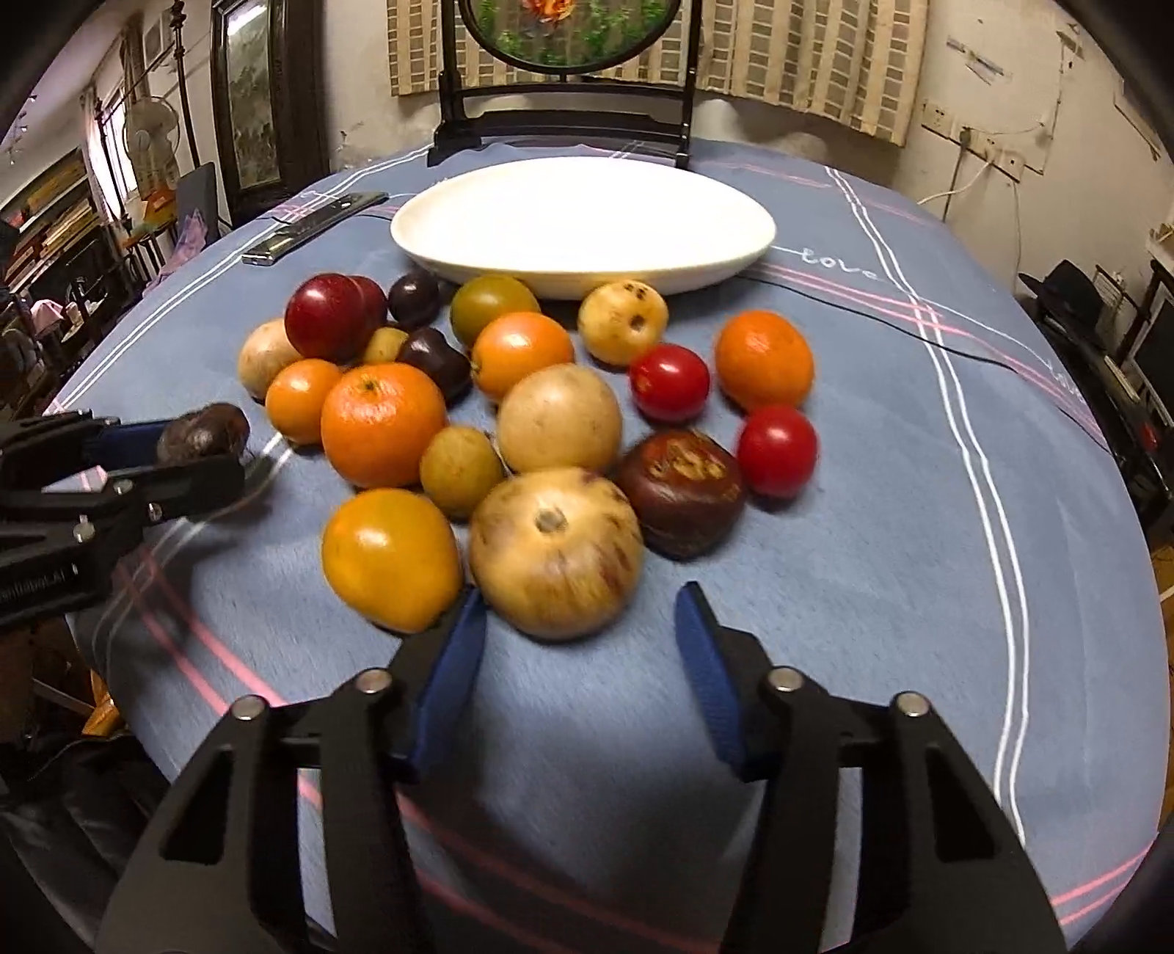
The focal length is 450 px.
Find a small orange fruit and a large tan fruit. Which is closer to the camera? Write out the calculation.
Small orange fruit: pixel (515, 346), depth ≈ 15.2 cm
Large tan fruit: pixel (556, 544), depth ≈ 10.4 cm
Comparison: 10.4 < 15.2
Closer: large tan fruit
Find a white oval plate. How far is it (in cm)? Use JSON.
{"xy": [560, 223], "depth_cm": 29.3}
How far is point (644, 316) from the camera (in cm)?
17.4
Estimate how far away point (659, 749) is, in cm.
9.7
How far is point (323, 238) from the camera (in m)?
0.321
